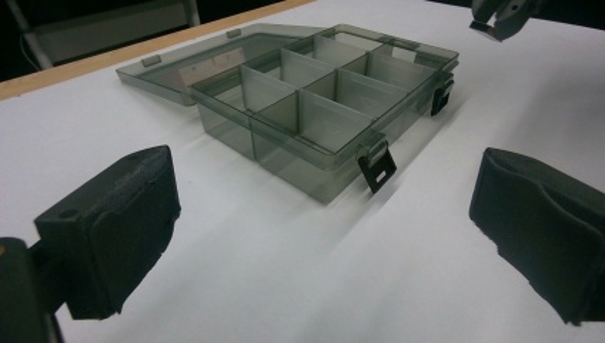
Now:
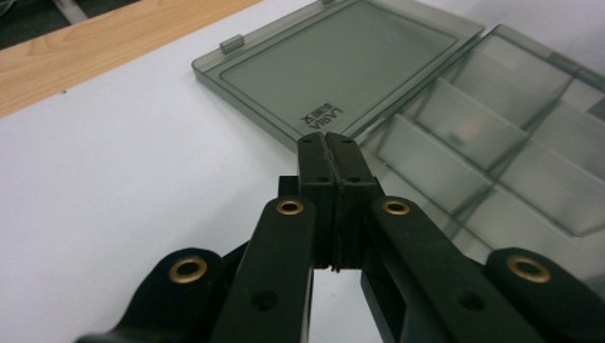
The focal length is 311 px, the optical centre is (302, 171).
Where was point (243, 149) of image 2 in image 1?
[145, 113]
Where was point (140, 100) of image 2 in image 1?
[75, 96]
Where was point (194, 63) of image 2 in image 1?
[119, 69]
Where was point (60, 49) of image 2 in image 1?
[27, 83]
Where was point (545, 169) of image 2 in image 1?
[355, 86]
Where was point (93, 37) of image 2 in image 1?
[55, 75]
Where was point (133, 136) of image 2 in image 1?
[64, 113]
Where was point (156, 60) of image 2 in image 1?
[94, 76]
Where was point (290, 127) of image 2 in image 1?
[183, 99]
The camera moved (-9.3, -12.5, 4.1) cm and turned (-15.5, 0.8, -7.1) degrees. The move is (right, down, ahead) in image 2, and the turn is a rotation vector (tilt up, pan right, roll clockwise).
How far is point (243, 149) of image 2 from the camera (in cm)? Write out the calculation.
In image 1: (145, 113)
Lens distortion: small
With the camera's turn undone = (145, 113) rotated by (15.5, -0.8, 7.1) degrees = (138, -4)
Disparity in y = -4 - 149 = -153 px
Pixels from centre = -4 - 171 = -175 px
Depth = (focal length × move down - pixels from centre × move ahead) / disparity = (311 × (-12.5) - (-175) × 4.1) / (-153) = (-3887.5 - (-717.5)) / (-153) = -3170 / (-153) = 20.7 cm
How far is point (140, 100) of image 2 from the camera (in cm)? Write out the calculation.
In image 1: (75, 96)
Lens distortion: small
With the camera's turn undone = (75, 96) rotated by (15.5, -0.8, 7.1) degrees = (57, -37)
Disparity in y = -37 - 100 = -137 px
Pixels from centre = -37 - 171 = -208 px
Depth = (focal length × move down - pixels from centre × move ahead) / disparity = (311 × (-12.5) - (-208) × 4.1) / (-137) = (-3887.5 - (-852.8)) / (-137) = -3034.7 / (-137) = 22.2 cm
